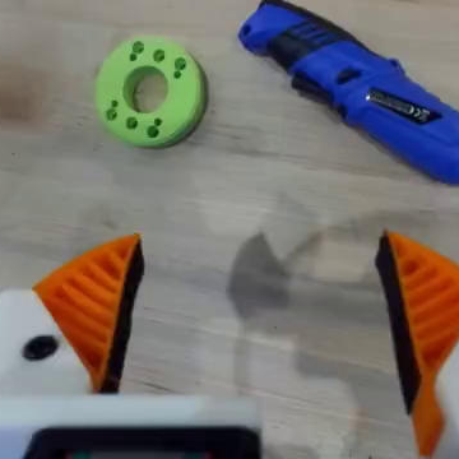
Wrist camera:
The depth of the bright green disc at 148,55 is 37 centimetres.
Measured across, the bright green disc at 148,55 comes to 9 centimetres.
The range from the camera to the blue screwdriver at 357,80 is 32 centimetres.
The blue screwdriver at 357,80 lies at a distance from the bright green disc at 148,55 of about 17 centimetres.
